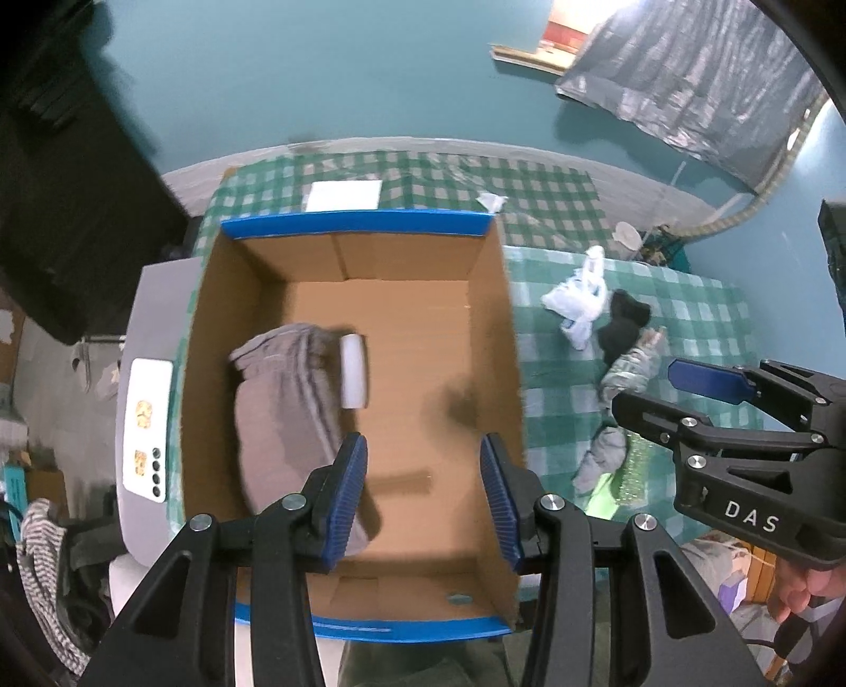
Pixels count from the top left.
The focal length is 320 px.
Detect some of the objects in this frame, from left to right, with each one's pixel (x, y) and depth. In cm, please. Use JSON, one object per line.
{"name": "gray folded cloth", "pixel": [287, 411], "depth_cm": 23.3}
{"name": "white paper", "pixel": [329, 195], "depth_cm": 74.8}
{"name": "white cylinder", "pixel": [353, 384], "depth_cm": 28.3}
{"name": "cardboard box", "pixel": [426, 291], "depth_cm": 32.5}
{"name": "white paper", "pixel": [493, 203], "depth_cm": 75.3}
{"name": "gray cloth", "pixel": [607, 452], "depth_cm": 26.7}
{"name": "black cloth", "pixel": [628, 315], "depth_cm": 30.9}
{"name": "white cylinder", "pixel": [628, 241], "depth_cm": 91.4}

